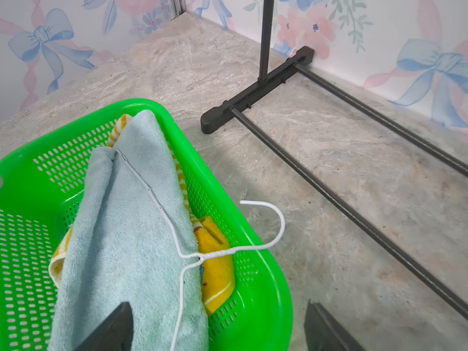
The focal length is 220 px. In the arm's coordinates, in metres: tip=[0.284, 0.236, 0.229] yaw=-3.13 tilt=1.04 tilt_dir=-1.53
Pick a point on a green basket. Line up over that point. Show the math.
Green basket: at (25, 214)
Where the gripper would land: (234, 332)
Gap right in the image ≈ -0.292 m
Gap up in the image ≈ 0.131 m
Image right, in the arm's axes = (cos(yaw), sin(yaw)) = (cos(-3.13), sin(-3.13)) = (-1.000, -0.012)
Image up, in the arm's axes = (-sin(yaw), cos(yaw)) = (0.012, -1.000)
Move = gap right · image right + gap up · image up = -0.292 · (-1.000, -0.012) + 0.131 · (0.012, -1.000) = (0.294, -0.127) m
New position = tip + move = (0.284, 0.236) + (0.294, -0.127) = (0.578, 0.109) m
Distance to move = √(0.294² + (-0.127)²) = 0.320 m
Already lined up (within 0.02 m)? 0.320 ≥ 0.02, so no
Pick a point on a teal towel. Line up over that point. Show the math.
Teal towel: at (123, 264)
Where the gripper would land: (234, 332)
Gap right in the image ≈ -0.117 m
Gap up in the image ≈ 0.056 m
Image right, in the arm's axes = (cos(yaw), sin(yaw)) = (cos(-3.13), sin(-3.13)) = (-1.000, -0.012)
Image up, in the arm's axes = (-sin(yaw), cos(yaw)) = (0.012, -1.000)
Move = gap right · image right + gap up · image up = -0.117 · (-1.000, -0.012) + 0.056 · (0.012, -1.000) = (0.118, -0.055) m
New position = tip + move = (0.284, 0.236) + (0.118, -0.055) = (0.402, 0.181) m
Distance to move = √(0.118² + (-0.055)²) = 0.130 m
Already lined up (within 0.02 m)? 0.130 ≥ 0.02, so no
